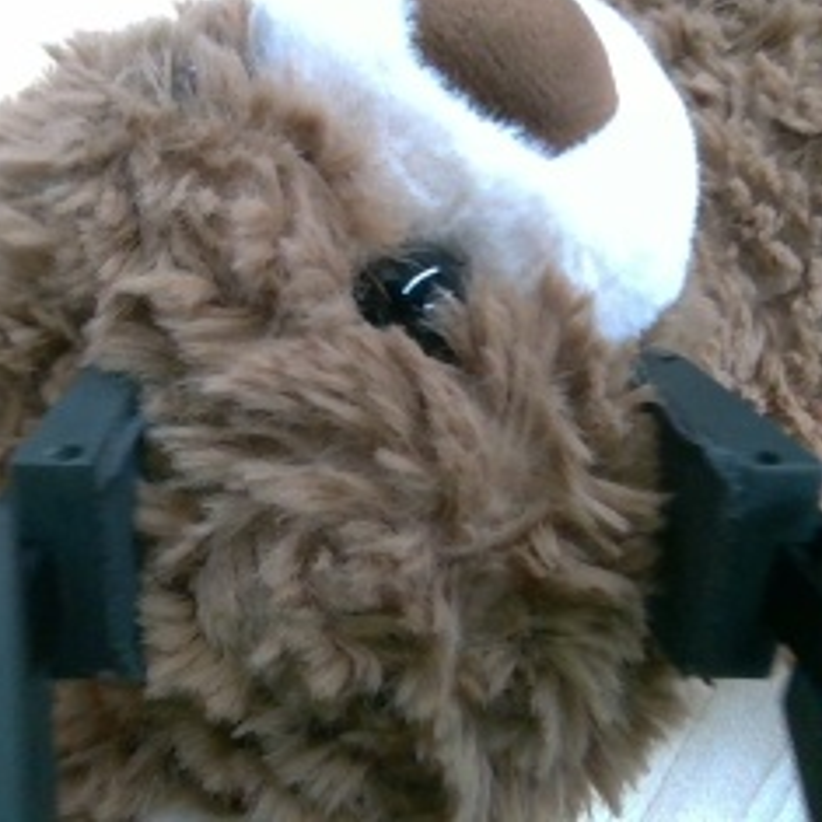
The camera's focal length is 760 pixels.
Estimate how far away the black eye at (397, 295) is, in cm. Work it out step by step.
Physical size ~ 1.0 cm
Endpoints: (359, 289), (442, 303)
Size in pixels = sqrt((442 - 359)**2 + (303 - 289)**2) = 84 px
Distance = focal length * physical size / size in pixels = 760 * 1.0 / 84 = 9.0 cm
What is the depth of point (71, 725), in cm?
9.2
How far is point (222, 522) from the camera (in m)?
0.09
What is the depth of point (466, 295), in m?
0.09
